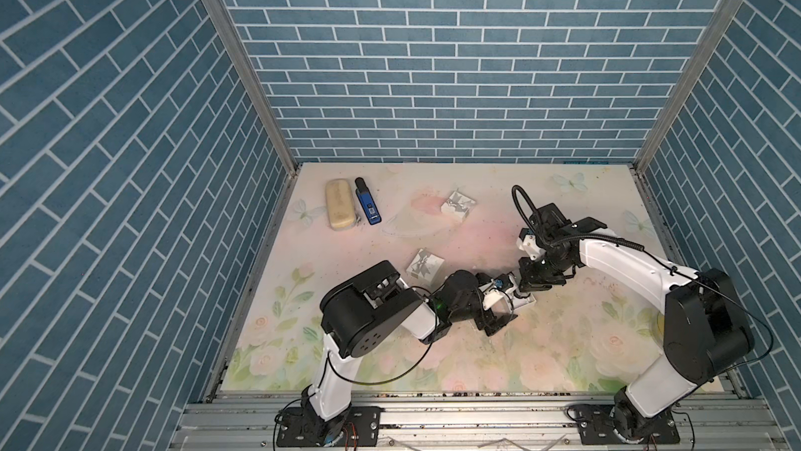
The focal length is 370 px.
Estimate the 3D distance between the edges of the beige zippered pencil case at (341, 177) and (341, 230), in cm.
17.9
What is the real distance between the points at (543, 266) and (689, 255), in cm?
54.5
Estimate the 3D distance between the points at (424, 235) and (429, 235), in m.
0.016
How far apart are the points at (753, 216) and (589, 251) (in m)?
0.472
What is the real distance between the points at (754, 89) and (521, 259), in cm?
63.8
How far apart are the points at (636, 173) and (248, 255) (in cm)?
125.5
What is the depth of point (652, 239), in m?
1.070
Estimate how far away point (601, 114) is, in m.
1.116
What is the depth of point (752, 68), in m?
0.814
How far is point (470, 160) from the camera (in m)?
1.265
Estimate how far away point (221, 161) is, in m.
0.896
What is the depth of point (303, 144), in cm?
121.4
